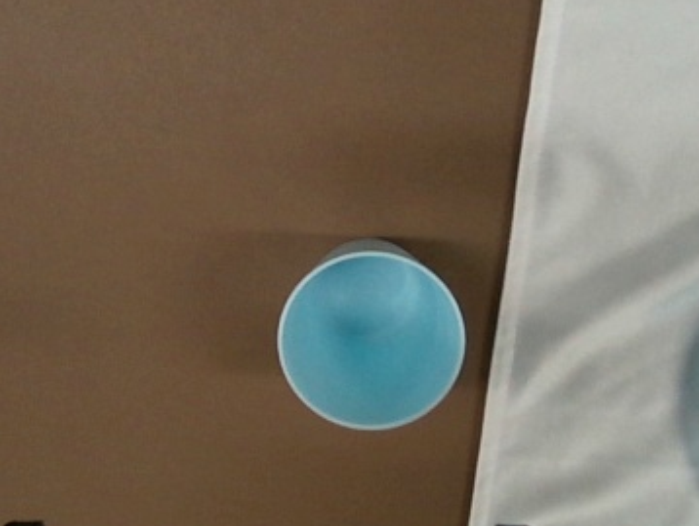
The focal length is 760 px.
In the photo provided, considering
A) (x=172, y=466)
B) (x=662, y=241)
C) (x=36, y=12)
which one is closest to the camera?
(x=36, y=12)

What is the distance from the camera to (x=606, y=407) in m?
0.404

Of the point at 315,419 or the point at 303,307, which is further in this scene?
the point at 315,419

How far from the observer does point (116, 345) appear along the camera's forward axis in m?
0.395

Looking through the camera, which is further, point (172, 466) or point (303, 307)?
point (172, 466)

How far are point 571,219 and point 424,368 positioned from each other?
0.358 feet

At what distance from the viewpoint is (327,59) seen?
36.6 centimetres

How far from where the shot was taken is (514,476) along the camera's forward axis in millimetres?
413

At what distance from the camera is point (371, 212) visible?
38.2 centimetres

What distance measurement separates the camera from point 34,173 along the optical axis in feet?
1.231

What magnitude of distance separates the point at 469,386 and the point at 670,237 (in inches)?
4.94

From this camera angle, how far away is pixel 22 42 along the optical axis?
362 mm

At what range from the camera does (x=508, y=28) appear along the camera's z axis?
1.192ft

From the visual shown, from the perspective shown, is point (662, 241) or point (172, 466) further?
point (172, 466)

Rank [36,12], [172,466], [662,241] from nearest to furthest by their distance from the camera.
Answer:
[36,12] → [662,241] → [172,466]

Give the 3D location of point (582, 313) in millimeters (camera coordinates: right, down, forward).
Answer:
(119, 26, 393)

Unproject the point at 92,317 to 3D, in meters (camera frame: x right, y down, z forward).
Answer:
(-0.135, 0.029, 0.392)

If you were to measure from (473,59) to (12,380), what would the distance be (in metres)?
0.291

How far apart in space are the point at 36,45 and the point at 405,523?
315 millimetres

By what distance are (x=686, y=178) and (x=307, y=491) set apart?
25.5 centimetres

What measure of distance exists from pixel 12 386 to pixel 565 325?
0.969 ft

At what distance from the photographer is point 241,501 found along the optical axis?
0.415m

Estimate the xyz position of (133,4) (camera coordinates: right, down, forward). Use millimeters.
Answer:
(-103, -123, 359)
